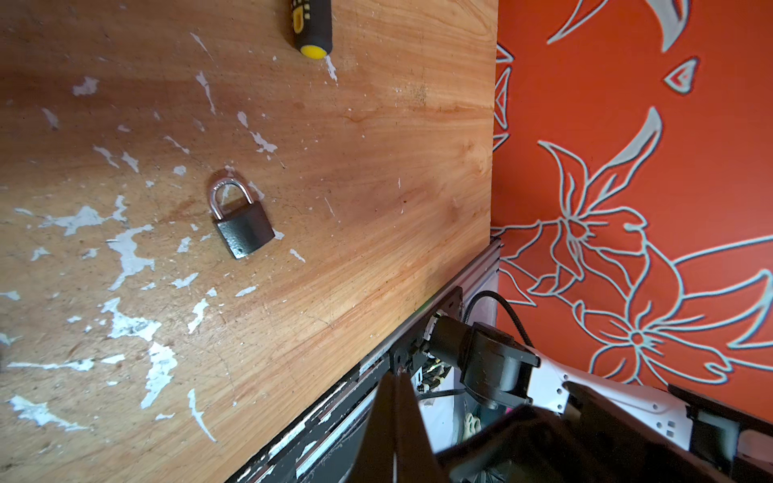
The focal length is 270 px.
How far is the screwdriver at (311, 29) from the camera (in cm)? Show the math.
Real size ≈ 2.7 cm
Edges: (293, 30), (331, 28)
Apparent size = √((331 − 293)² + (30 − 28)²) = 38 px
Distance from the camera = focal length × real size ÷ apparent size = 270 × 2.7 ÷ 38 = 19.2 cm
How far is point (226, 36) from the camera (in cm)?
17.5
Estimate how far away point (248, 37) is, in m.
0.185
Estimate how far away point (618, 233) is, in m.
0.508
